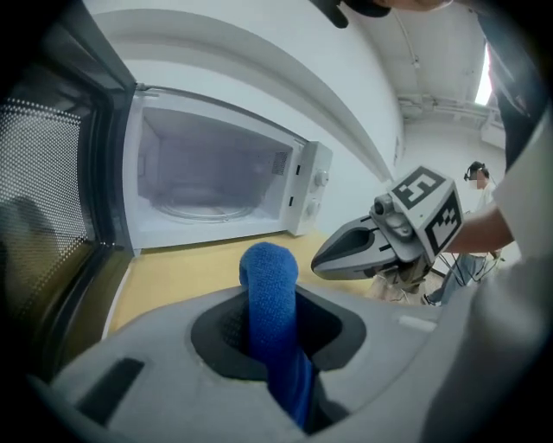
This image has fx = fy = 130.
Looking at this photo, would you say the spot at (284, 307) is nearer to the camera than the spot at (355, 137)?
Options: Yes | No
Yes
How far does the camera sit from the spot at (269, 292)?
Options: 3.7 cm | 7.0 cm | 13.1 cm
7.0 cm
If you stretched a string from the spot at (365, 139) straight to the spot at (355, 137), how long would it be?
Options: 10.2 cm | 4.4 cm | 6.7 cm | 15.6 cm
10.2 cm
